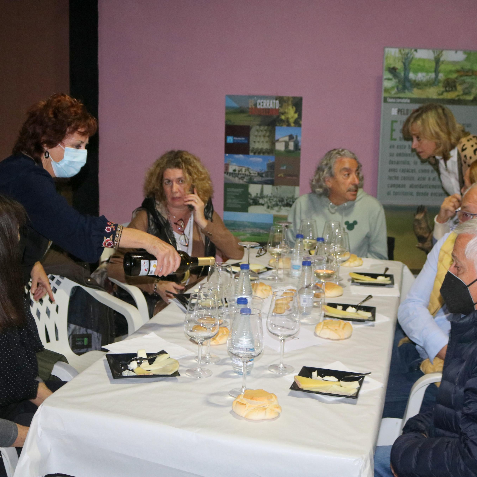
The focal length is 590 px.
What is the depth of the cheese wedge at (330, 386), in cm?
178.2
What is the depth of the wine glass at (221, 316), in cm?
202.1
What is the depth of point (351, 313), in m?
2.617
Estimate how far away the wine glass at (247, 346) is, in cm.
168.7
